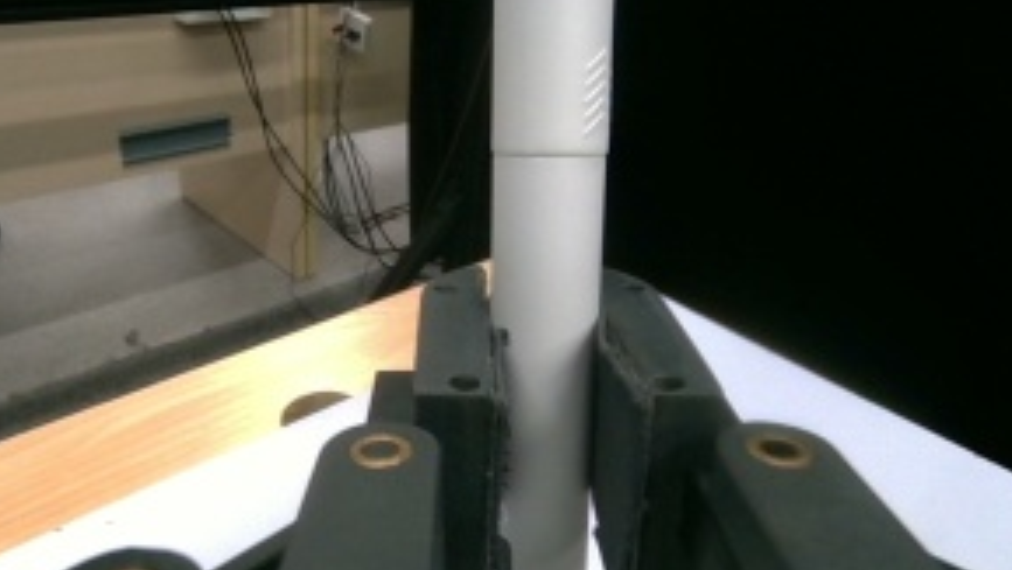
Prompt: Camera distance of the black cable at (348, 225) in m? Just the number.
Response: 1.771

